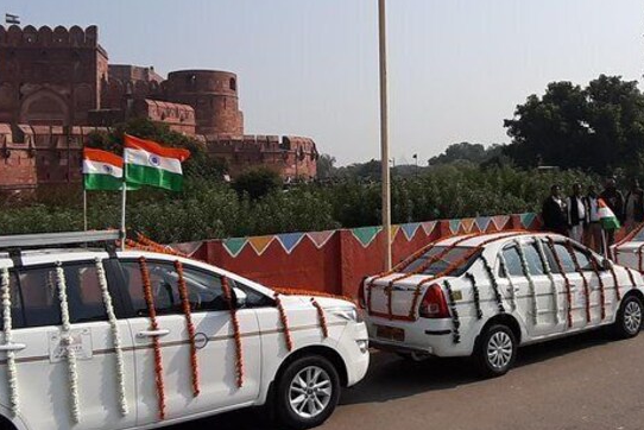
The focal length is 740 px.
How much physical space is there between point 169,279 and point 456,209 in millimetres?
11905

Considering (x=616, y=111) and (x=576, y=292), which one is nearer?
(x=576, y=292)

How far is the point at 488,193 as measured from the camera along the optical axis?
17.9 metres

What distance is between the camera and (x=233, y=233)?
13244 millimetres

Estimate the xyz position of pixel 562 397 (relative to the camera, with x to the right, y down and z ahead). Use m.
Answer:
(2.23, 1.69, 7.05)

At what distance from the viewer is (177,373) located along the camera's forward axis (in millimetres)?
5590

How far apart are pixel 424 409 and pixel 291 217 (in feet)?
25.7

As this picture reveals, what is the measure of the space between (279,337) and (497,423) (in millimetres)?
1954

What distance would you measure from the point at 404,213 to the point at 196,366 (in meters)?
11.2

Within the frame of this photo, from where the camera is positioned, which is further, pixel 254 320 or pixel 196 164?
pixel 196 164

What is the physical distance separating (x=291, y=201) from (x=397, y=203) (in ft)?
9.26

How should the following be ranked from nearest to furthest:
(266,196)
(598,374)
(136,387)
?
(136,387), (598,374), (266,196)

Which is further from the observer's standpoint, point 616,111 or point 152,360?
point 616,111

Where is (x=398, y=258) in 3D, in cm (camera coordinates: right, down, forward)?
(135, 76, 1316)

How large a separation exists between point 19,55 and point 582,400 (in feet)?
222

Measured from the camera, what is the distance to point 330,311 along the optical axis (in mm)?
6510

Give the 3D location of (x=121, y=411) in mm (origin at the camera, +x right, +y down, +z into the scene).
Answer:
(-1442, 1413, 5301)

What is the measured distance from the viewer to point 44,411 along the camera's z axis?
196 inches

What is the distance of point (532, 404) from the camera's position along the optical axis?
685 cm

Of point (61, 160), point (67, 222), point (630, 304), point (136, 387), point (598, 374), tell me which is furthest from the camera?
point (61, 160)

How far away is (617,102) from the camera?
70.5 metres

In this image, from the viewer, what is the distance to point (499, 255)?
8.25m

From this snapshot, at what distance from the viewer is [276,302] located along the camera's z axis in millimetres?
6239
